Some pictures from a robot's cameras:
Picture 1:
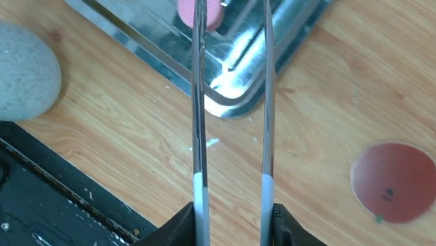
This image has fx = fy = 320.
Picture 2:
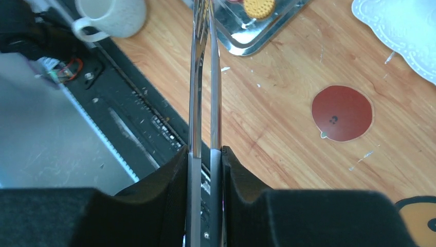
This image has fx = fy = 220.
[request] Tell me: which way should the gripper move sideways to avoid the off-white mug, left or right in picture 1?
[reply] Right.
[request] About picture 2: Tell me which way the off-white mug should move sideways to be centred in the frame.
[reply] Right.
